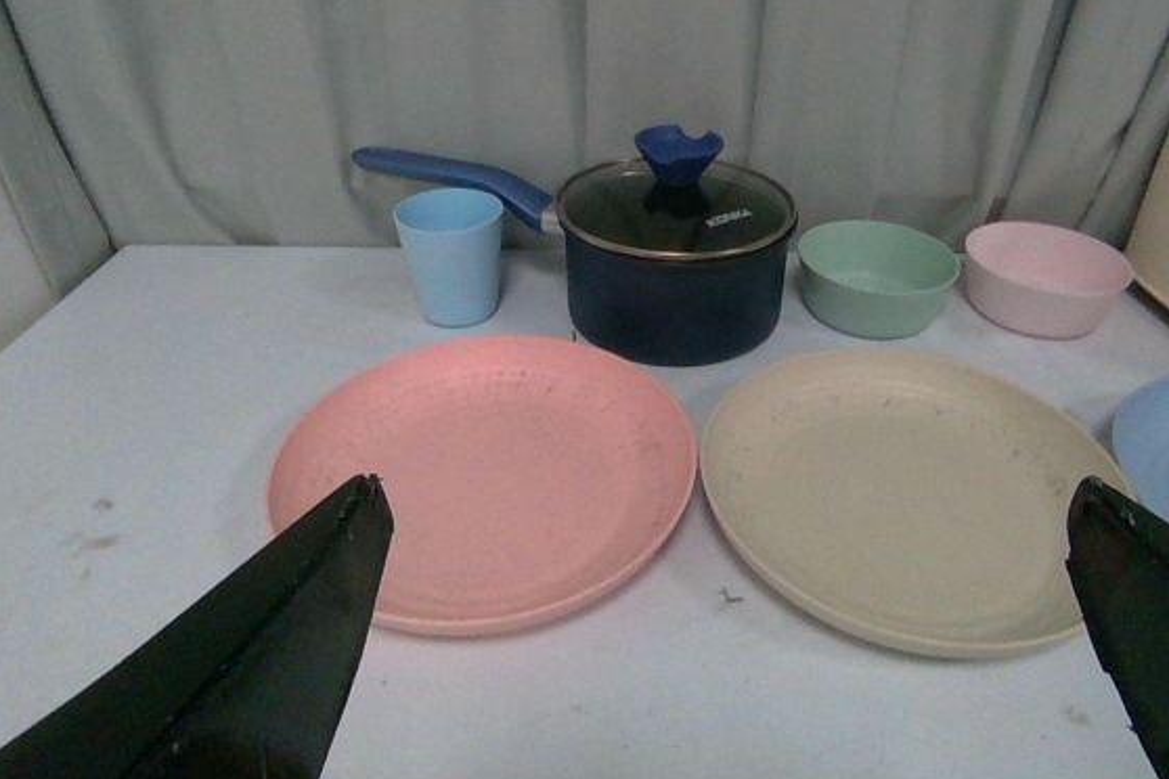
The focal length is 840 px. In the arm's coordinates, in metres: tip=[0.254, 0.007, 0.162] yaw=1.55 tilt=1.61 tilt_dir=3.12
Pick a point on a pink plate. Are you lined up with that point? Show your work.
Pink plate: at (482, 474)
Spot straight below the gripper: below the picture
Error right in the picture ≈ -0.087 m
Error up in the picture ≈ 0.298 m
Picture right, in the arm's axes = (cos(yaw), sin(yaw)) = (cos(1.55), sin(1.55)) = (0.021, 1.000)
Picture up, in the arm's axes = (-sin(yaw), cos(yaw)) = (-1.000, 0.021)
Move = error right × picture right + error up × picture up = -0.087 × (0.021, 1.000) + 0.298 × (-1.000, 0.021) = (-0.300, -0.081) m
Target = tip + move = (0.254, 0.007) + (-0.300, -0.081) = (-0.046, -0.074) m
Length of the move = √((-0.300)² + (-0.081)²) = 0.311 m
Lined up (within 0.02 m)? 0.311 ≥ 0.02, so no
